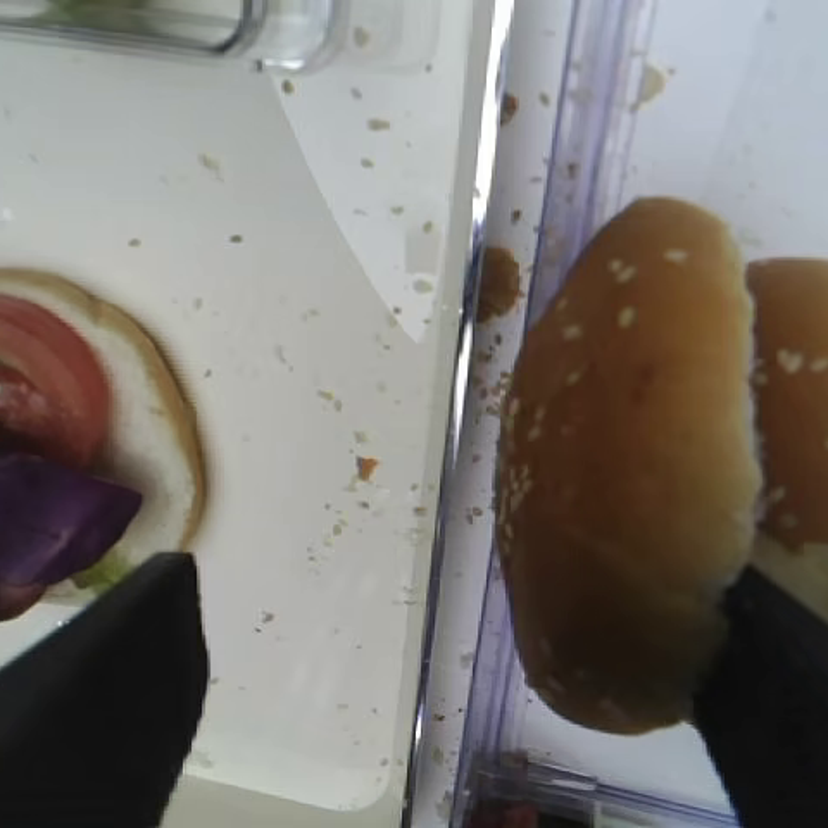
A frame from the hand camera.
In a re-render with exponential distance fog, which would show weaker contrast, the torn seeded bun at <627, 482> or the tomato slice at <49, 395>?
The tomato slice.
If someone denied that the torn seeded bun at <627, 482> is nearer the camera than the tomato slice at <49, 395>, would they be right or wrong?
Wrong.
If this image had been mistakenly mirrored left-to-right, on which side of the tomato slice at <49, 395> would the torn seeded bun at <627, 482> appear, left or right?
Left.
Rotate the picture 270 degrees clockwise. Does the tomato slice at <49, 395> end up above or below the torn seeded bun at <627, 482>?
Below.
